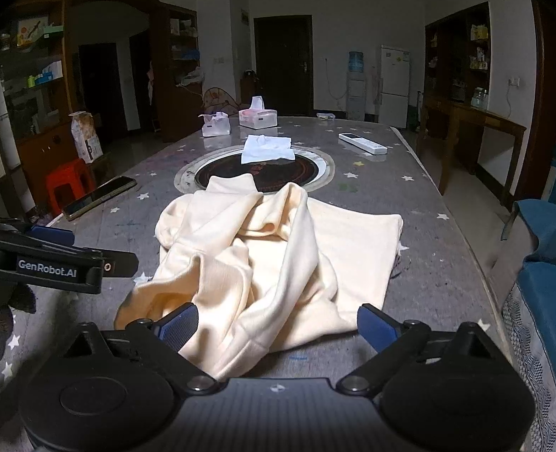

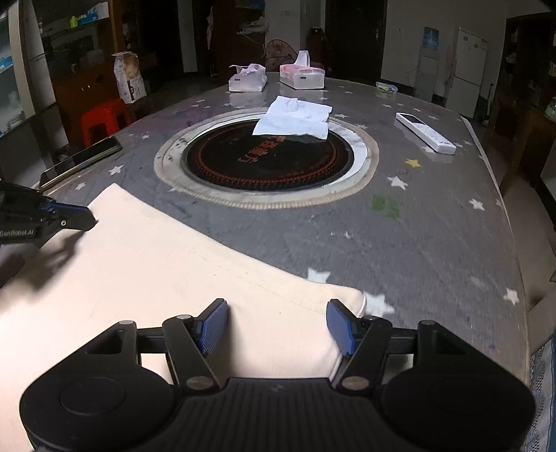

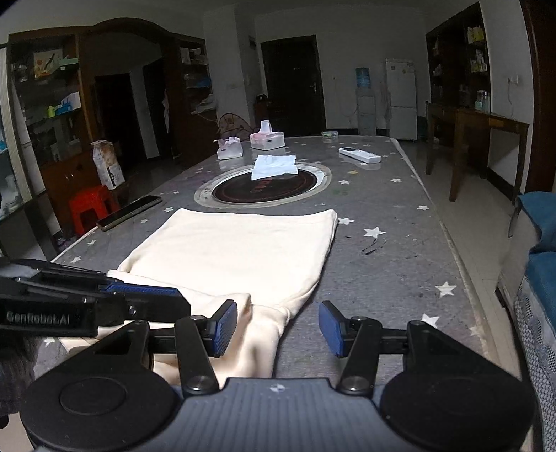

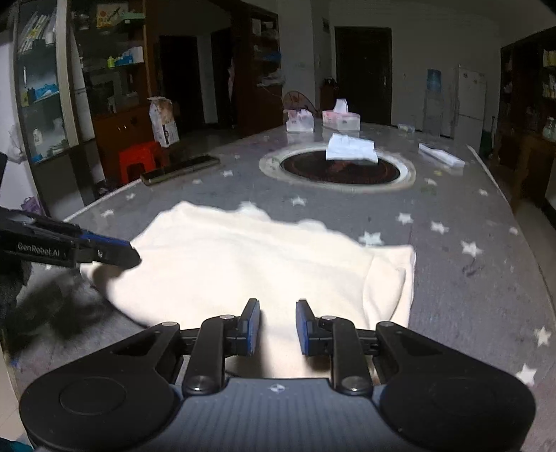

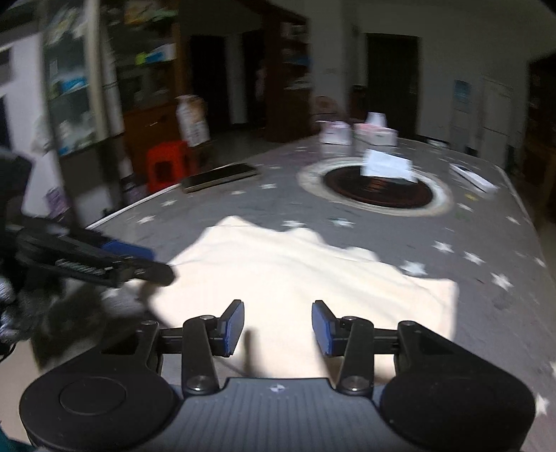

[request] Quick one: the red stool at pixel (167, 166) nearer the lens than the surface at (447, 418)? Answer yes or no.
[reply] No.
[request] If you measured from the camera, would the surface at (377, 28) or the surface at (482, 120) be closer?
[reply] surface at (482, 120)
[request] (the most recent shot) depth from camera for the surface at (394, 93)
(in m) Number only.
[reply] 3.959
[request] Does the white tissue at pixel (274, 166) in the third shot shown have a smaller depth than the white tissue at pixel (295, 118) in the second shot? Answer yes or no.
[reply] No.
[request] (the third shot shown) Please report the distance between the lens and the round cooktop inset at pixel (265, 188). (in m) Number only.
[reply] 0.567
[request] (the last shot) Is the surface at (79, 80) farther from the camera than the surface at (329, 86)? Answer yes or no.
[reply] No.
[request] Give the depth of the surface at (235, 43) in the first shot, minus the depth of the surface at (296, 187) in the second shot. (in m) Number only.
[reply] 3.200
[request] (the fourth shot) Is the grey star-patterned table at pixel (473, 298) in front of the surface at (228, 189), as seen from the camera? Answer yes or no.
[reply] Yes.
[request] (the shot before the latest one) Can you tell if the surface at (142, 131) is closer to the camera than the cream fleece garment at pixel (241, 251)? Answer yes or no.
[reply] No.
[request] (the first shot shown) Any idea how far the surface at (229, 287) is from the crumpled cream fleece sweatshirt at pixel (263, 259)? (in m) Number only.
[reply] 0.085
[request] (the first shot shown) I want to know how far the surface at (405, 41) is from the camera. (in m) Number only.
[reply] 3.333
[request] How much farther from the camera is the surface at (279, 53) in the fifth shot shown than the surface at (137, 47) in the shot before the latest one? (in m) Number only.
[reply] 1.445
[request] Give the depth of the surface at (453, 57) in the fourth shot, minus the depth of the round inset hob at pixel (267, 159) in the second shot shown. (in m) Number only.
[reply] 2.676
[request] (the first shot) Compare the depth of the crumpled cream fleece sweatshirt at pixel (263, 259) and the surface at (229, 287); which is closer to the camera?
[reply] surface at (229, 287)
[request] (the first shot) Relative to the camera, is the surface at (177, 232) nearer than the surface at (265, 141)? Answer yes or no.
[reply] Yes.
